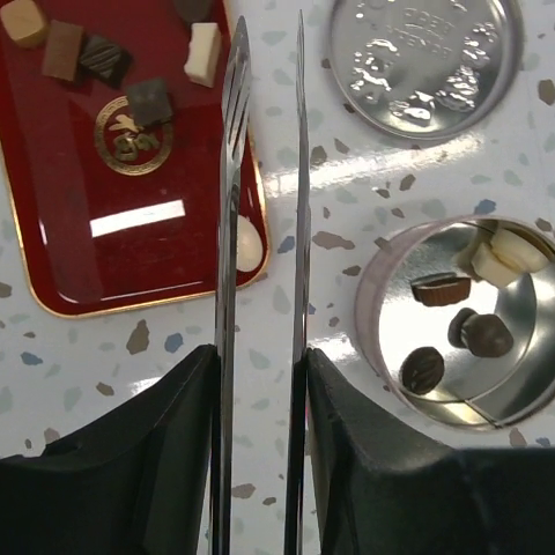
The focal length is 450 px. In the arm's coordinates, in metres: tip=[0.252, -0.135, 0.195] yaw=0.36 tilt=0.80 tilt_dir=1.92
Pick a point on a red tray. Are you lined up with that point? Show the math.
Red tray: at (117, 234)
Where the gripper would land, going straight down: (265, 304)
Error right in the picture ≈ -0.106 m
Error up in the picture ≈ 0.050 m
Picture right, in the arm's axes = (cos(yaw), sin(yaw)) = (cos(0.36), sin(0.36)) = (0.936, 0.352)
Picture up, in the arm's axes = (-sin(yaw), cos(yaw)) = (-0.352, 0.936)
Move = error right × picture right + error up × picture up = -0.106 × (0.936, 0.352) + 0.050 × (-0.352, 0.936) = (-0.117, 0.009) m
Target = tip + move = (0.252, -0.135) + (-0.117, 0.009) = (0.135, -0.126) m
Distance to move = √((-0.117)² + 0.009²) = 0.117 m
Lined up (within 0.02 m)? 0.117 ≥ 0.02, so no
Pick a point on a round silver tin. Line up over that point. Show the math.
Round silver tin: at (422, 66)
Where the gripper would land, going straight down: (265, 304)
Error right in the picture ≈ 0.111 m
Error up in the picture ≈ 0.172 m
Picture right, in the arm's axes = (cos(yaw), sin(yaw)) = (cos(0.36), sin(0.36)) = (0.936, 0.352)
Picture up, in the arm's axes = (-sin(yaw), cos(yaw)) = (-0.352, 0.936)
Move = error right × picture right + error up × picture up = 0.111 × (0.936, 0.352) + 0.172 × (-0.352, 0.936) = (0.043, 0.200) m
Target = tip + move = (0.252, -0.135) + (0.043, 0.200) = (0.295, 0.065) m
Distance to move = √(0.043² + 0.200²) = 0.205 m
Lined up before moving (within 0.02 m)? 0.205 ≥ 0.02, so no
